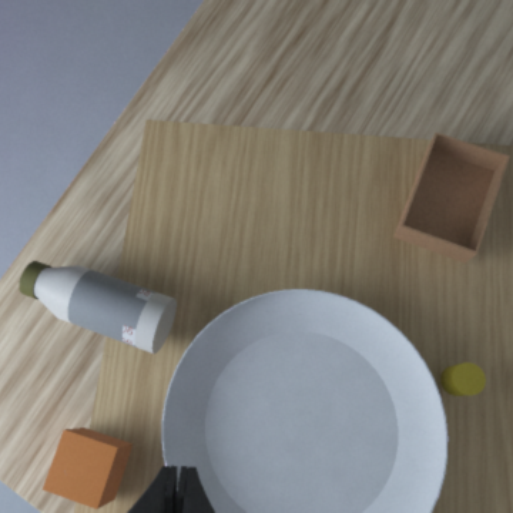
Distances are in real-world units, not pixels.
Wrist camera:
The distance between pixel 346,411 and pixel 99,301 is 21.0 cm.
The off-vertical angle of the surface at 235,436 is 90°.
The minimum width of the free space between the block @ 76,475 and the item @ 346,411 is 3.0 cm.
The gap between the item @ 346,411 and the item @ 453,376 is 1.1 cm.
